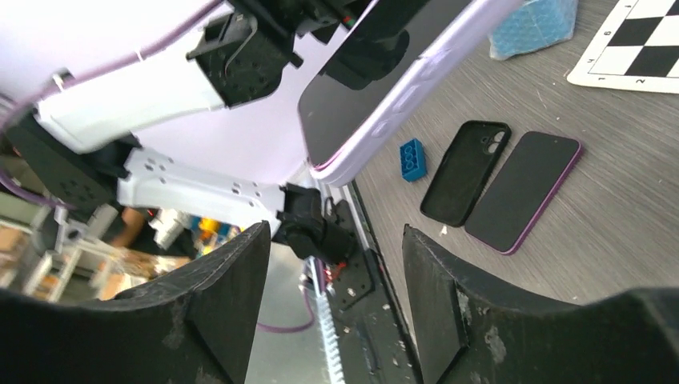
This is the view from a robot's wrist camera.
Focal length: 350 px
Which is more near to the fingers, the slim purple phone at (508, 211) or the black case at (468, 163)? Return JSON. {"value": "slim purple phone"}
